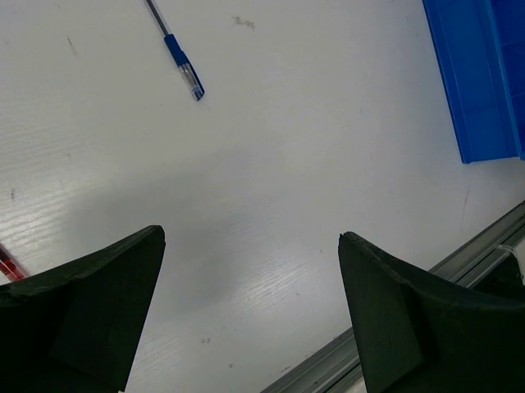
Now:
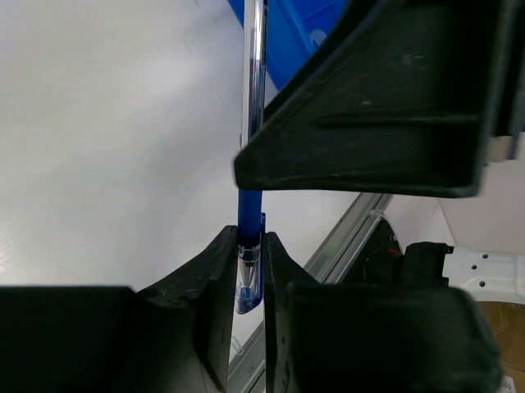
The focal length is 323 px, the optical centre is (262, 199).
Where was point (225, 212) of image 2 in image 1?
[390, 186]
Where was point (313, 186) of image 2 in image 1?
moved
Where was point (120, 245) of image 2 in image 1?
[319, 177]
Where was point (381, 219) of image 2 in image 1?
[510, 254]
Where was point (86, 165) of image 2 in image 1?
[313, 108]
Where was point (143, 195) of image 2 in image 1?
[342, 146]
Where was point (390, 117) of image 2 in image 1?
out of view
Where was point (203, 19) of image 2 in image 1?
[409, 31]
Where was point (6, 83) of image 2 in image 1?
[285, 35]
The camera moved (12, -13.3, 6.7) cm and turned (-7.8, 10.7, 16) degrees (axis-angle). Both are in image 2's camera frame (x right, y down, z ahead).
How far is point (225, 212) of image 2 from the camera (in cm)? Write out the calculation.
Same point in image 1: (390, 186)
Lens distortion: small
Without the rotation = (390, 186) rotated by (7.8, -10.7, -16) degrees = (313, 118)
Parallax in y = 118 - 212 = -94 px
Pixels from centre = 118 - 199 = -81 px
Depth = (focal length * move down - pixels from centre * move ahead) / parallax = (323 * (-13.3) - (-81) * 6.7) / (-94) = (-4295.9 - (-542.7)) / (-94) = -3753.2 / (-94) = 39.9 cm
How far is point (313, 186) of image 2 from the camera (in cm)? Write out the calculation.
Same point in image 1: it moved, so can't triangulate
Depth by eye: about 11.5 cm
